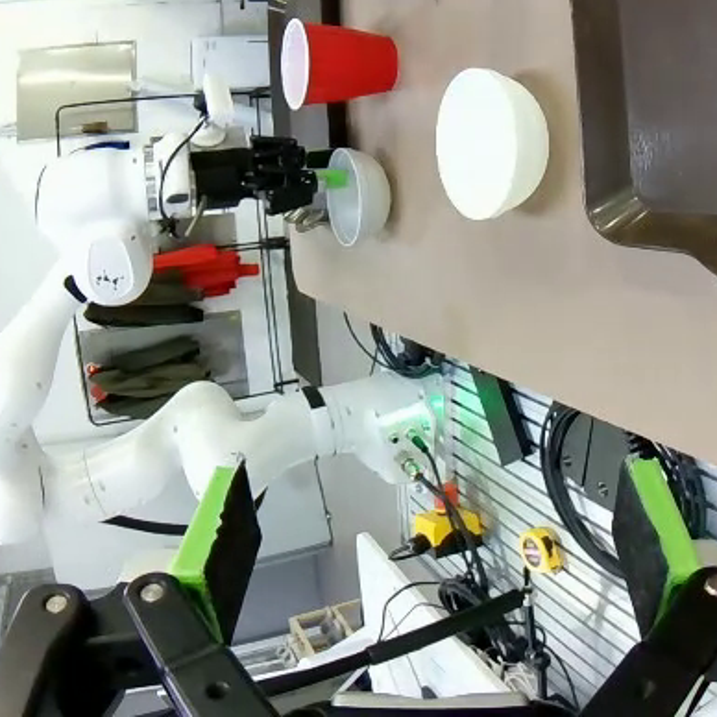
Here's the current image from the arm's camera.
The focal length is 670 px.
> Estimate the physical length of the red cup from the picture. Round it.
around 12 cm
